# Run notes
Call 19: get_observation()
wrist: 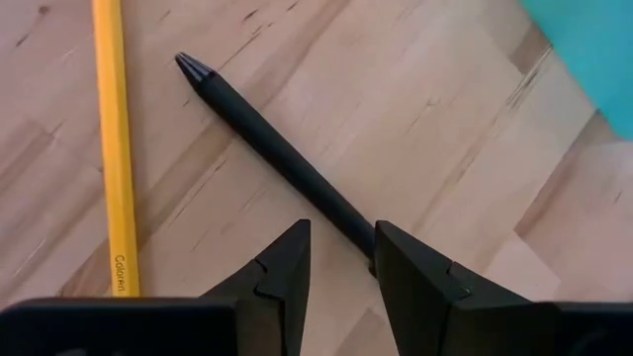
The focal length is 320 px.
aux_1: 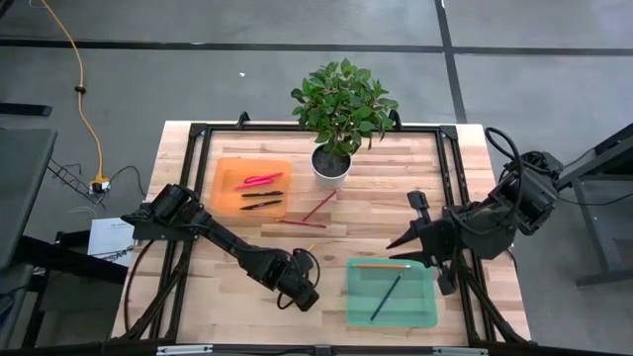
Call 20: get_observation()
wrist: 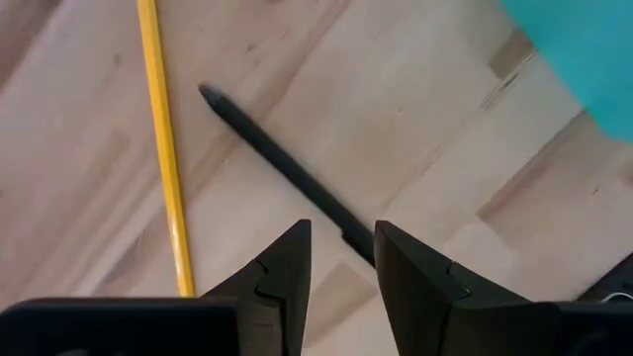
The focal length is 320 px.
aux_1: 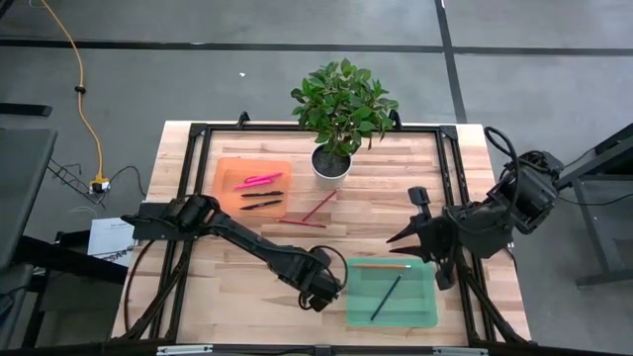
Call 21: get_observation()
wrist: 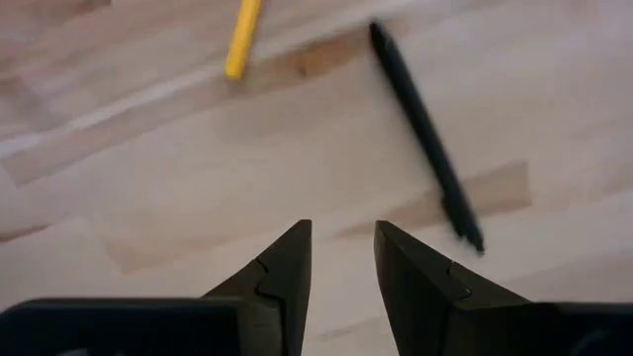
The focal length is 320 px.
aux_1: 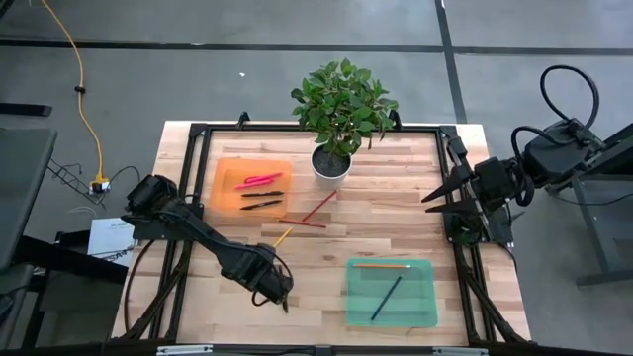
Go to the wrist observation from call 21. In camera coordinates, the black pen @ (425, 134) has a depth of 16.5 cm.
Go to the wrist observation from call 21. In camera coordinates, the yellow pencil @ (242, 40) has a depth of 14.3 cm.
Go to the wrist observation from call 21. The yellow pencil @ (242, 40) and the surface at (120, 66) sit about 6.1 cm from each other.
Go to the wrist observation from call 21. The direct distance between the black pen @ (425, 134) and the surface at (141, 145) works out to 14.8 cm.
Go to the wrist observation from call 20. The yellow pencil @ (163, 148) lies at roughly 15.4 cm from the camera.
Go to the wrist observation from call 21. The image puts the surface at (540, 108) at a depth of 16.2 cm.
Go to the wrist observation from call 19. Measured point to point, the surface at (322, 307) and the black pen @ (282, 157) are 6.1 cm apart.
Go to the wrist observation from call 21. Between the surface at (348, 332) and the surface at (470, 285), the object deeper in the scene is the surface at (348, 332).
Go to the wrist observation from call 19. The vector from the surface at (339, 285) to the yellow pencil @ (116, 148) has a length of 9.1 cm.
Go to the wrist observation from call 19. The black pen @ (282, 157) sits 11.2 cm from the camera.
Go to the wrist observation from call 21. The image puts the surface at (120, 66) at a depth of 15.1 cm.
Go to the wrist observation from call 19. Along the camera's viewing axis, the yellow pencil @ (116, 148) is 10.0 cm out.
